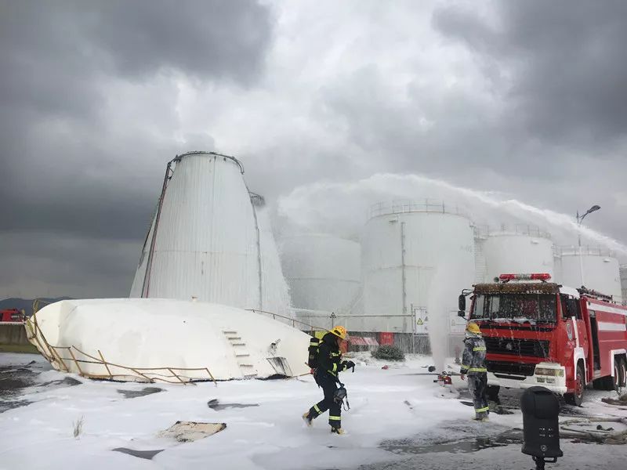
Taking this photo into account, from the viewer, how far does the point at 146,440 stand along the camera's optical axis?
7.24m

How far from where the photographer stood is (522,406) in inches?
199

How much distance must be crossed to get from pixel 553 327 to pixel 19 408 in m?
10.9

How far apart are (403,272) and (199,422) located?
27.2 meters

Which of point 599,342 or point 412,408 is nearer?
point 412,408

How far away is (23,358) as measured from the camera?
2208 centimetres

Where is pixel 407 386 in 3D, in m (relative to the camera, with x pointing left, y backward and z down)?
(-2.60, -13.51, 4.17)

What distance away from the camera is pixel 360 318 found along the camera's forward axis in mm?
34938

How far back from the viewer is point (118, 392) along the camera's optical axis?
38.2 ft

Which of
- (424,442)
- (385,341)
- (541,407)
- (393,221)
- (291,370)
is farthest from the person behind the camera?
(393,221)

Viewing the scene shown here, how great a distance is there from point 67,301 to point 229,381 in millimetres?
6711

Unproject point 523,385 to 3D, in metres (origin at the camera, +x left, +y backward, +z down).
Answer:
(-4.39, -10.26, 3.13)

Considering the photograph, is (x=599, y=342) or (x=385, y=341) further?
(x=385, y=341)

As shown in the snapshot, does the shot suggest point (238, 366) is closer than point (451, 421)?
No

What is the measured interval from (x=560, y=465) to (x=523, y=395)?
75.8 inches

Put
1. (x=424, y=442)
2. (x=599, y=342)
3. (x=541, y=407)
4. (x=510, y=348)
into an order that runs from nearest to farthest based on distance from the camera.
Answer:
(x=541, y=407) < (x=424, y=442) < (x=510, y=348) < (x=599, y=342)

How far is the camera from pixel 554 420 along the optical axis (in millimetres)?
4883

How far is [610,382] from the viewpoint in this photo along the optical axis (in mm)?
13984

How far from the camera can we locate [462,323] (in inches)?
1019

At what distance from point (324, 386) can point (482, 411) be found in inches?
129

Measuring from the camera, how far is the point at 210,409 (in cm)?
970

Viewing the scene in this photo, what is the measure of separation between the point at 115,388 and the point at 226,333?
13.0 ft

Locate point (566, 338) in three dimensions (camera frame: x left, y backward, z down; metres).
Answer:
(-5.42, -10.53, 2.21)
